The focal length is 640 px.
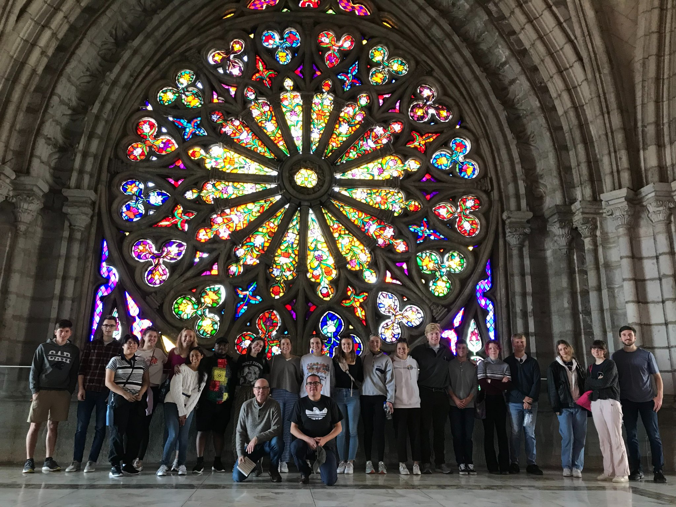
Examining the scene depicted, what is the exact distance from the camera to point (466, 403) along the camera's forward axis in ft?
21.6

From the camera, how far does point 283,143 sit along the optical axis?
10.9m

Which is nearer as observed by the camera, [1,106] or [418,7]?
[1,106]

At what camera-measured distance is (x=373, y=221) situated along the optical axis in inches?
417

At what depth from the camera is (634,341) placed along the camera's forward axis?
7312 mm

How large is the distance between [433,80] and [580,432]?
6782 millimetres

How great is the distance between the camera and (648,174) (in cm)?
880

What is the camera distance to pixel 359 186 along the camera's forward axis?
34.9ft

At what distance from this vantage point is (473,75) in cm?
1063

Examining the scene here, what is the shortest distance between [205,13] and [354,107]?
9.60ft

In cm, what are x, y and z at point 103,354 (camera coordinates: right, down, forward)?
(-231, 99, 628)

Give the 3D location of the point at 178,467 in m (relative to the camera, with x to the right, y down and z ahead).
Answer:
(-1.50, 2.01, 6.00)

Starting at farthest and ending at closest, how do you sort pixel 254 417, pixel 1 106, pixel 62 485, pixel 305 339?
pixel 305 339 > pixel 1 106 > pixel 254 417 > pixel 62 485

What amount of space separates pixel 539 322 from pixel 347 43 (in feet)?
19.2

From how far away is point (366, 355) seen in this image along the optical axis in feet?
22.1

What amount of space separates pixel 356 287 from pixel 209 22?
205 inches

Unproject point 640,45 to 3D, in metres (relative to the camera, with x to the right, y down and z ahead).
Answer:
(4.31, -2.96, 9.07)

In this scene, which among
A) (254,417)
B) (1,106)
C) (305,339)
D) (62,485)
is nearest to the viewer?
(62,485)

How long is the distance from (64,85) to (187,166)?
7.03 ft

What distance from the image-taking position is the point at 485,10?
10289 mm

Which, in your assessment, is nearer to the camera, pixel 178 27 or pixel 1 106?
pixel 1 106

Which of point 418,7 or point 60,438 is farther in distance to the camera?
point 418,7

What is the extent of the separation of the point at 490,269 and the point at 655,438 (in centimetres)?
444
